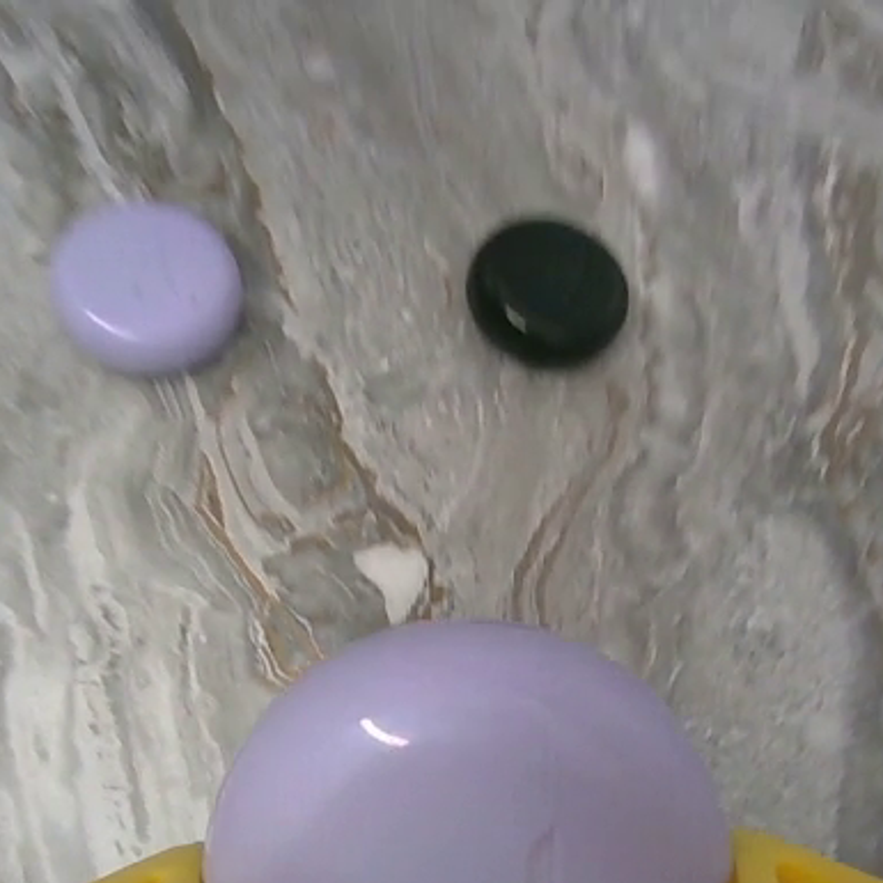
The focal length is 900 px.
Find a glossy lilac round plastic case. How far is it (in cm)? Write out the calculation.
Location: (466, 854)
Edge pixels: (207, 861), (730, 861)
Size in pixels = 730 - 207 = 523 px
Physical size ≈ 4.7 cm
Depth = focal length · physical size / size in pixels = 900 · 4.7 / 523 = 8.1 cm
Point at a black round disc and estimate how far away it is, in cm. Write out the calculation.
Location: (542, 287)
Edge pixels: (475, 257), (620, 329)
Size in pixels = √((620 - 475)² + (329 - 257)²) = 162 px
Physical size ≈ 4.8 cm
Depth = focal length · physical size / size in pixels = 900 · 4.8 / 162 = 26.7 cm
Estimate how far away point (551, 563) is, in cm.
25.0
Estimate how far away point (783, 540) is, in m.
0.269
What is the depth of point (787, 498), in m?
0.274
